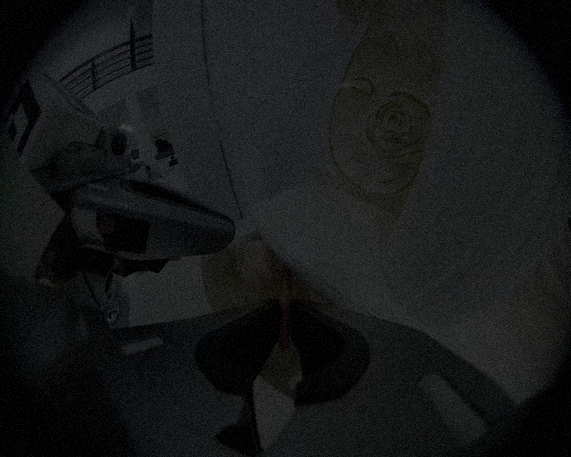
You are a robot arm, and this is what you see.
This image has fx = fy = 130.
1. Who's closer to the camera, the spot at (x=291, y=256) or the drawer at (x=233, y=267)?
The spot at (x=291, y=256) is nearer.
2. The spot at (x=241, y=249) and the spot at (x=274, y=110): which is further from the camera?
The spot at (x=274, y=110) is further.
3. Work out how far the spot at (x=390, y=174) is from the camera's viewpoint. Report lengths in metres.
Around 0.120 m.
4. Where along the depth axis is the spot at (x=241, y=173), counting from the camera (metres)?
Around 0.588 m.
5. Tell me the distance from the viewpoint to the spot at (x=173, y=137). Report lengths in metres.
0.473 m or so.
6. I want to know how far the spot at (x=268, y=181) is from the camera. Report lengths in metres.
About 0.415 m from the camera.
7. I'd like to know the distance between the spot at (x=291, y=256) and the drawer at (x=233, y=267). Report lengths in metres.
About 0.084 m apart.
